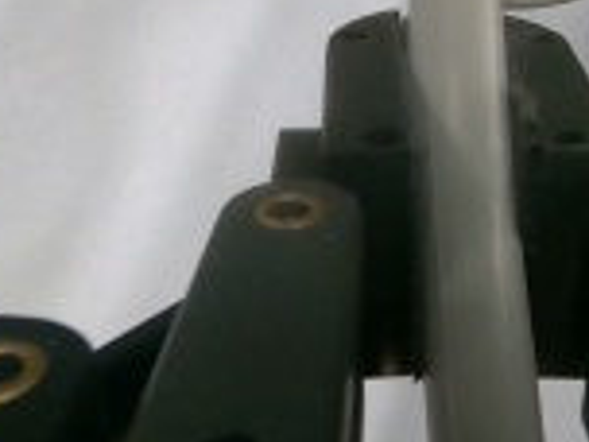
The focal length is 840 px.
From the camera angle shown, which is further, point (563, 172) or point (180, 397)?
point (563, 172)

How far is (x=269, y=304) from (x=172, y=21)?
198 mm

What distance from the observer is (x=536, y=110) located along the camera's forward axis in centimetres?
9.2

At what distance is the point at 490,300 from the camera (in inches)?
3.29

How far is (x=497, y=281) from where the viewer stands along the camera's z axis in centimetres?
8.4

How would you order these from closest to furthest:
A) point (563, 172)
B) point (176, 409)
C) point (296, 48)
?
1. point (176, 409)
2. point (563, 172)
3. point (296, 48)

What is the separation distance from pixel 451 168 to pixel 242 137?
0.530 feet

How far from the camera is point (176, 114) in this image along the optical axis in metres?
0.246

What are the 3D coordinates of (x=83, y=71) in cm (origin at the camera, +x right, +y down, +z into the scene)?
(-6.0, -4.3, 24.7)

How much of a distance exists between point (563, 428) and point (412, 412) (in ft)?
0.148

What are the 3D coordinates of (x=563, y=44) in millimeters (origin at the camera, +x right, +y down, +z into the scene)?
(37, -24, 110)

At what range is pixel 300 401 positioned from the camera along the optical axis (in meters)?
0.060

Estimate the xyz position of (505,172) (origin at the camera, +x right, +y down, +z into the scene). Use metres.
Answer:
(0.023, -0.005, 0.089)

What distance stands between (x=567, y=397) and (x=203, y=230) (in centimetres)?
11.4

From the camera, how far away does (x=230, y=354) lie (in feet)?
0.213

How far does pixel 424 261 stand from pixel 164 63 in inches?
6.98

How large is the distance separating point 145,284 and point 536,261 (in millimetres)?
160

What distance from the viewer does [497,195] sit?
8.7cm

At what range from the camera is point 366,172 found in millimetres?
88

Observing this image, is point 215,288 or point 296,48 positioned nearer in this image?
point 215,288

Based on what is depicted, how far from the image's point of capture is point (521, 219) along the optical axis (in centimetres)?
8.8

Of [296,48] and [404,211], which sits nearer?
[404,211]

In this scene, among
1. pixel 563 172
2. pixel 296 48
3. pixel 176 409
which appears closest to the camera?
pixel 176 409
